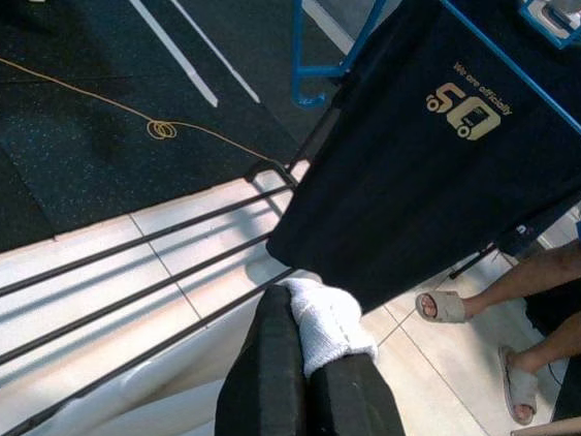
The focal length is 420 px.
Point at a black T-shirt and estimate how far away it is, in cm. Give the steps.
Location: (423, 133)
Edges: (336, 95), (554, 221)
Size in pixels = √((554 - 336)² + (221 - 95)²) = 252 px
Real size ≈ 47.7 cm
Depth = focal length × real size / size in pixels = 420 × 47.7 / 252 = 79.5 cm
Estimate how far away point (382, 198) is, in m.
0.840
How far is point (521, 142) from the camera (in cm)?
66.5
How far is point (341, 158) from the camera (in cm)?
87.3
